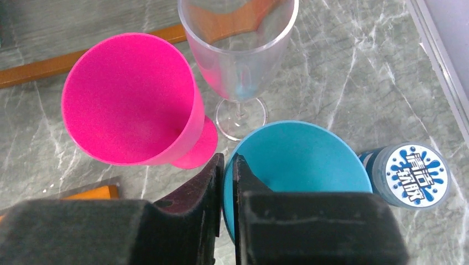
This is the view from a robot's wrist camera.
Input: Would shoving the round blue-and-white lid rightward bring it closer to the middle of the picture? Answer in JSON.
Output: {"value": "no"}
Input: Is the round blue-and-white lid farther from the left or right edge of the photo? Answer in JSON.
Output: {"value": "left"}
